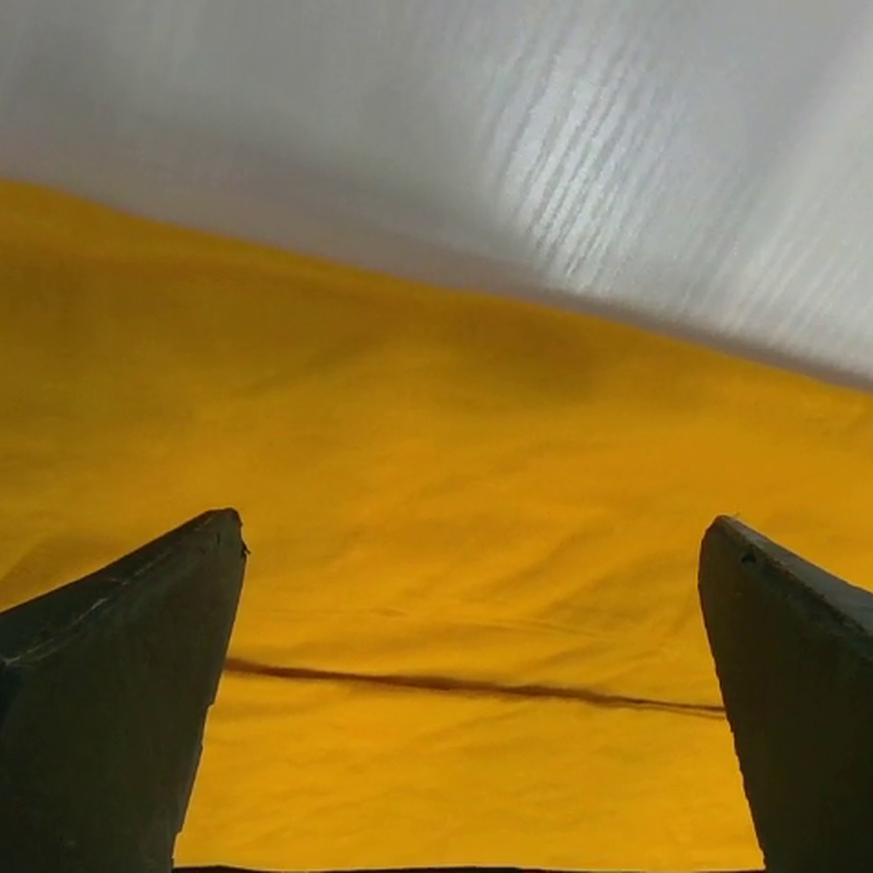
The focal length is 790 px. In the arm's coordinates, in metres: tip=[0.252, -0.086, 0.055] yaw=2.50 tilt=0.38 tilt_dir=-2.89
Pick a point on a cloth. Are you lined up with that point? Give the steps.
Cloth: pixel (442, 455)
Spot straight below the gripper: (419, 423)
Offset right in the picture ≈ 0.006 m
Offset up in the picture ≈ -0.011 m
Picture right, in the arm's axes = (cos(yaw), sin(yaw)) = (cos(2.50), sin(2.50)) = (-0.801, 0.598)
Picture up, in the arm's axes = (-sin(yaw), cos(yaw)) = (-0.598, -0.801)
Move = offset right · picture right + offset up · picture up = 0.006 · (-0.801, 0.598) + (-0.011) · (-0.598, -0.801) = (0.002, 0.012) m
Target = tip + move = (0.252, -0.086) + (0.002, 0.012) = (0.254, -0.074) m
Distance to move = √(0.002² + 0.012²) = 0.012 m
Lined up (within 0.02 m)? 0.012 < 0.02, so yes
